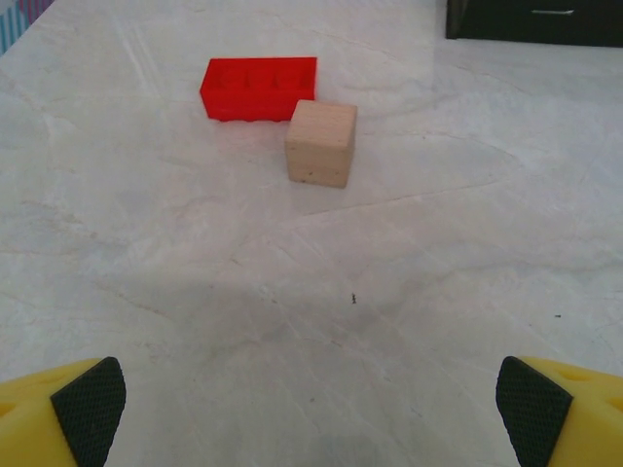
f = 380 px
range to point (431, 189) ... 19.4 centimetres
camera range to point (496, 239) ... 17.7 centimetres
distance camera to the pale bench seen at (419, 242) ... 17.9 centimetres
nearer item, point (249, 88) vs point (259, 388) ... Point (259, 388)
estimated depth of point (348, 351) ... 15.5 centimetres
